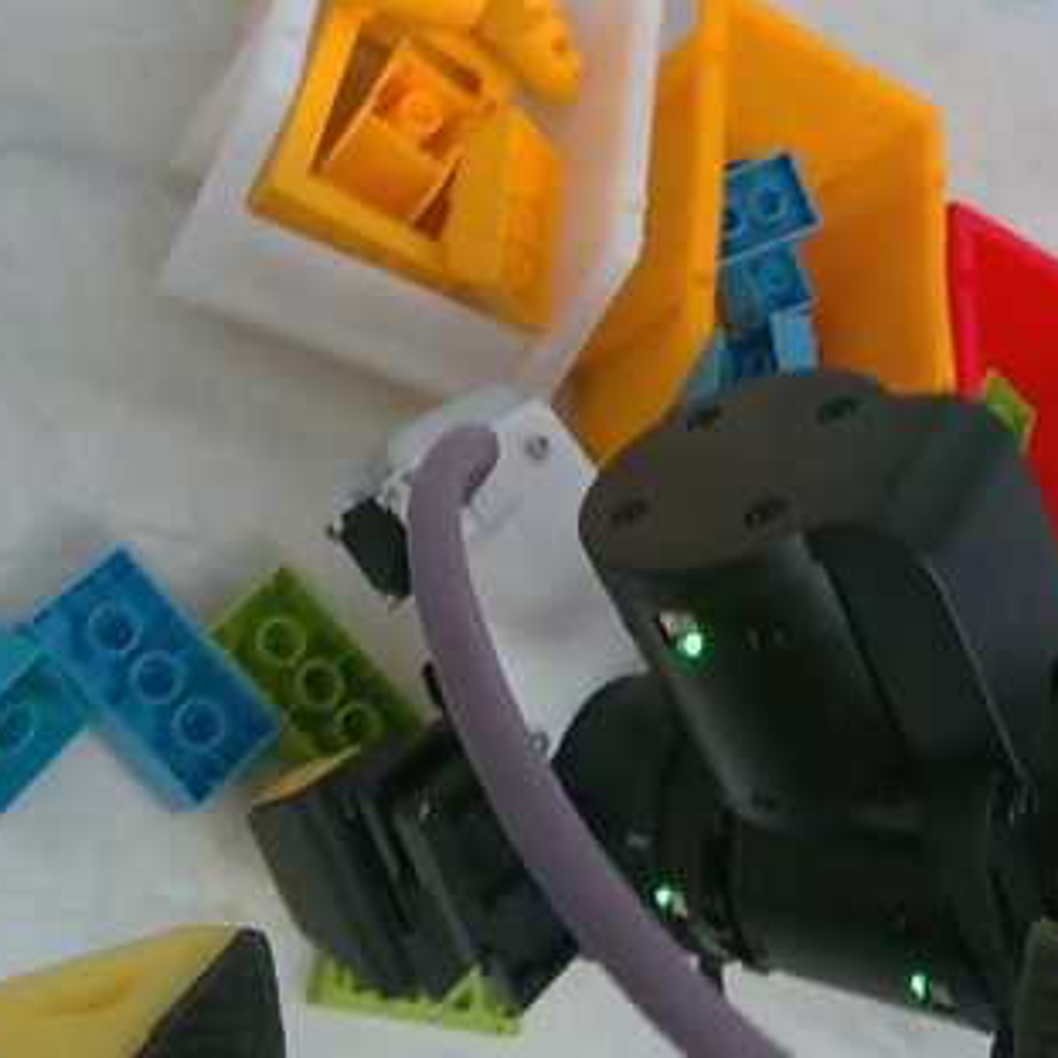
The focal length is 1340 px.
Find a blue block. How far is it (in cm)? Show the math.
Location: (171, 699)
Opposite edges: (69, 589), (234, 774)
Size in pixels = √((234 - 69)² + (774 - 589)²) = 248 px
Physical size ≈ 6.3 cm
Depth = focal length × physical size / size in pixels = 1340 × 6.3 / 248 = 34.0 cm
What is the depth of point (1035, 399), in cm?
58.1
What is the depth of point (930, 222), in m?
0.498
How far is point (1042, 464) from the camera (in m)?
0.570
